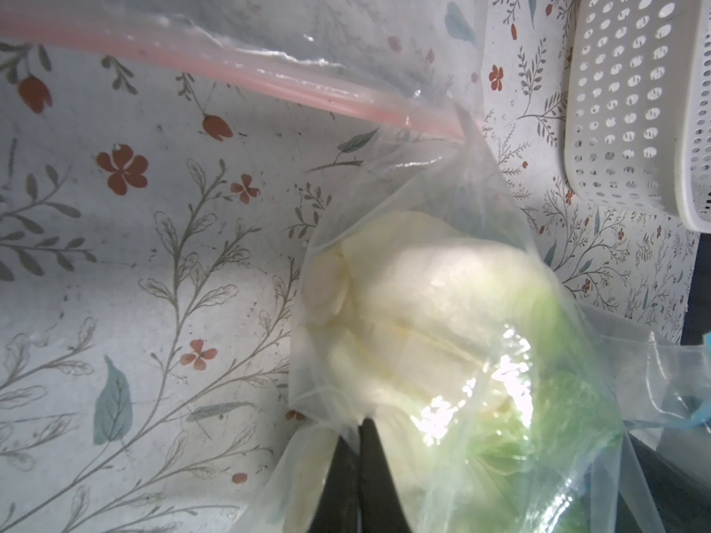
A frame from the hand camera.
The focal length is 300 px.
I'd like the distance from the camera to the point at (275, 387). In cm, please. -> 16.1 cm
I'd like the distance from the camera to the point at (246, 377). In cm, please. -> 15.2 cm
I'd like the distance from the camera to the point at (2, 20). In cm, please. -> 9.6 cm
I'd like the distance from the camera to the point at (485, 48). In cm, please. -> 20.6 cm
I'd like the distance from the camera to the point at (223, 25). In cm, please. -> 12.6 cm
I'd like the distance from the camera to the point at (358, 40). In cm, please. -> 15.8 cm
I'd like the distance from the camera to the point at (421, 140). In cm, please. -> 18.7 cm
